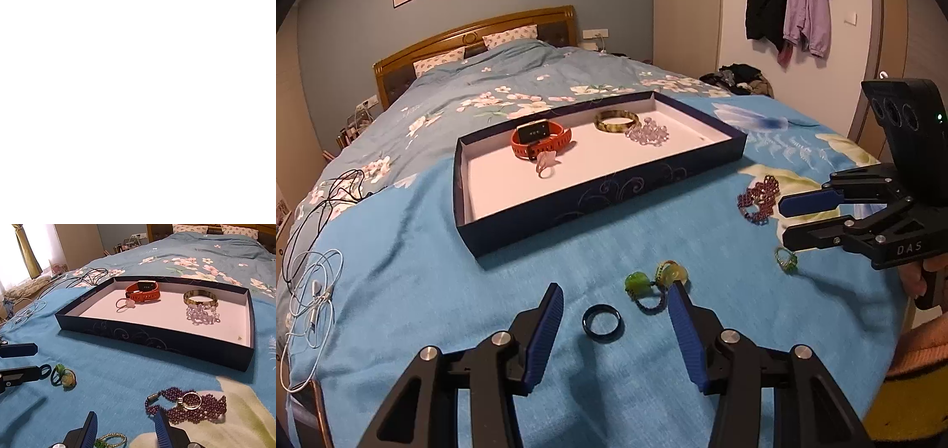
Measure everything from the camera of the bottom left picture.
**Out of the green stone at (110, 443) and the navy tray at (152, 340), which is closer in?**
green stone

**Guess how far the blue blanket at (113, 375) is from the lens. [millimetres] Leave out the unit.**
181

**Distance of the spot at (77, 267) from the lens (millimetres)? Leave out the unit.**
2436

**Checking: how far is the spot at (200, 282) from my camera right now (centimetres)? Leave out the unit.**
30.7

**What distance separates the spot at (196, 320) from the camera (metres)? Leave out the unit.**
0.243

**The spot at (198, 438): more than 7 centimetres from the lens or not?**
yes

